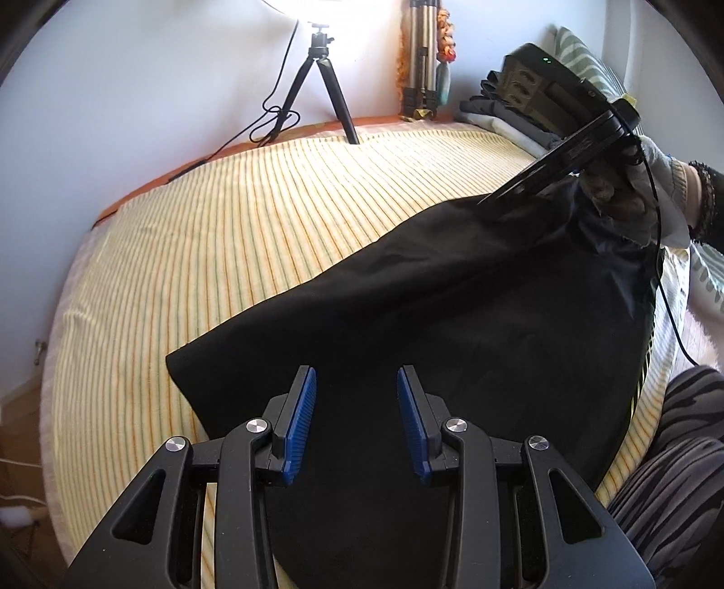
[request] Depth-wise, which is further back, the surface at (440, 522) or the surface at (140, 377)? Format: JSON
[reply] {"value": "surface at (140, 377)"}
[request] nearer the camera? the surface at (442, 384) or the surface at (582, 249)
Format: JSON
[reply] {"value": "surface at (442, 384)"}
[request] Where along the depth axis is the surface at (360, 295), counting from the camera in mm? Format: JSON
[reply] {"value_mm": 128}
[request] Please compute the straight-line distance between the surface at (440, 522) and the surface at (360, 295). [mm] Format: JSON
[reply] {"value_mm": 111}
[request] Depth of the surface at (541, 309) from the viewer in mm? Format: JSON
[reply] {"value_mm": 148}
